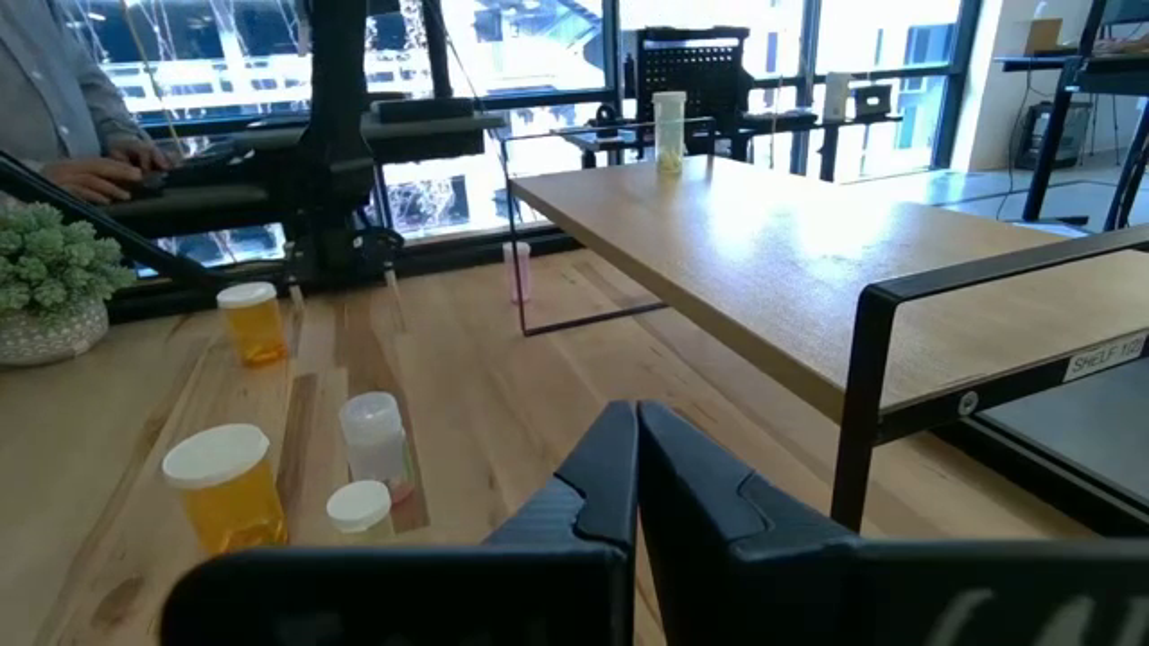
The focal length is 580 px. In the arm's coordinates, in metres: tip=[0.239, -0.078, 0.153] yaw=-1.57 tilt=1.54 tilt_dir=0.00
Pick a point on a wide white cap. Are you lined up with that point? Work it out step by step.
Wide white cap: at (368, 413)
Going straight down, the gripper lands: below the picture
Offset right in the picture ≈ -0.138 m
Offset up in the picture ≈ 0.186 m
Picture right, in the arm's axes = (cos(yaw), sin(yaw)) = (cos(-1.57), sin(-1.57)) = (0.001, -1.000)
Picture up, in the arm's axes = (-sin(yaw), cos(yaw)) = (1.000, 0.001)
Move = offset right × picture right + offset up × picture up = -0.138 × (0.001, -1.000) + 0.186 × (1.000, 0.001) = (0.186, 0.138) m
Target = tip + move = (0.239, -0.078) + (0.186, 0.138) = (0.425, 0.060) m
Length of the move = √(0.186² + 0.138²) = 0.232 m
Lined up (within 0.02 m)? 0.232 ≥ 0.02, so no
